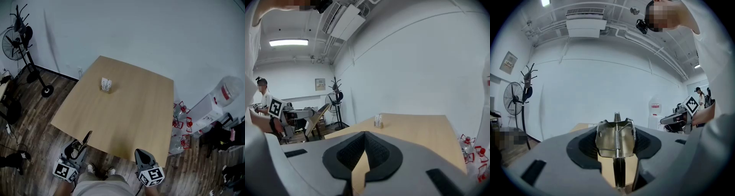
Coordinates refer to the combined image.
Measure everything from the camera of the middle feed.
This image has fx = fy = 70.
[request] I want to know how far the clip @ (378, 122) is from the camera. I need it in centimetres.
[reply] About 68.5 cm.
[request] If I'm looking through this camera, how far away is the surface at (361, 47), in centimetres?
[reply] Roughly 145.0 cm.
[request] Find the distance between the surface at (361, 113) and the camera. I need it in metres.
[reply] The depth is 1.717 m.
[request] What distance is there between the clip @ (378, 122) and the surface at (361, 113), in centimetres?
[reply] Just about 107.8 cm.
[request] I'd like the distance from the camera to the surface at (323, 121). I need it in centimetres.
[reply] Somewhere near 242.1 cm.
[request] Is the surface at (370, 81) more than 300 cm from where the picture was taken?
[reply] no
